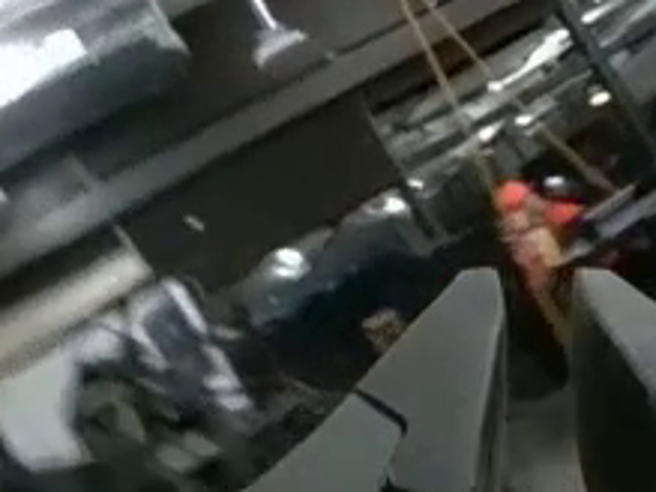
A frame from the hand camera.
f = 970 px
sensor-to-pixel (453,85) distance:
4.68m.
distance from camera to pixel (618,217):
4.63m.
pixel (142,43) camera depth:
4.34m.
pixel (229,253) depth value:
4.60m.
camera depth of pixel (181,34):
4.68m.
pixel (196,55) camera range:
4.68m.
